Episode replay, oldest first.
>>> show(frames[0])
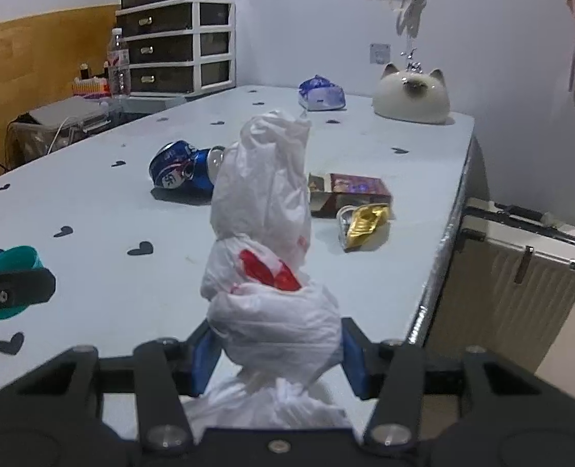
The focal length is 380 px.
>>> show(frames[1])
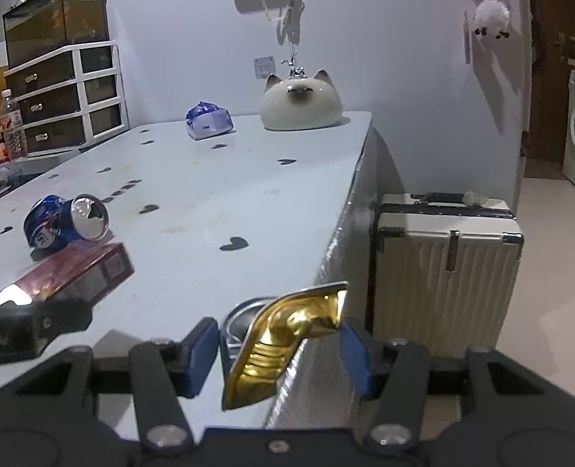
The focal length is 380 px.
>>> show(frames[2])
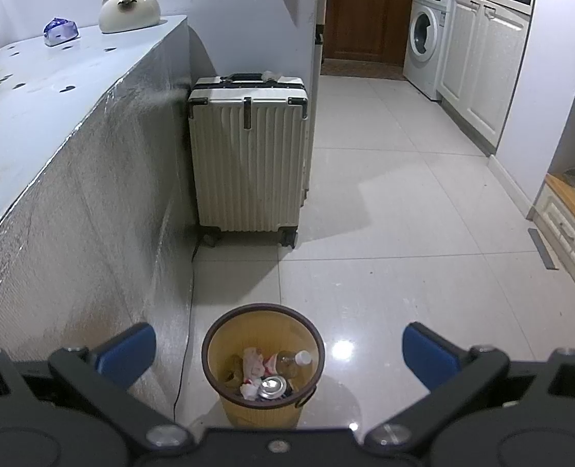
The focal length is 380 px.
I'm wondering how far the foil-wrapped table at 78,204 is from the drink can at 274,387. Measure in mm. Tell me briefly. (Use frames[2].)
Best guess: 570 millimeters.
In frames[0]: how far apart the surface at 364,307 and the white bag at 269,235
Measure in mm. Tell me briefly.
Just about 170 millimeters.
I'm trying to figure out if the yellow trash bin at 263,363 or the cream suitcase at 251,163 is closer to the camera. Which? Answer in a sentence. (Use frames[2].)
The yellow trash bin is closest.
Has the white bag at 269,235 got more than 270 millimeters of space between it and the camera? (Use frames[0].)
no
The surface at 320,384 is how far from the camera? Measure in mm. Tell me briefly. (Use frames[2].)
Roughly 951 millimeters.
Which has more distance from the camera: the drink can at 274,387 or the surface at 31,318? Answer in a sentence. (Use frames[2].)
The drink can at 274,387 sits farther back.
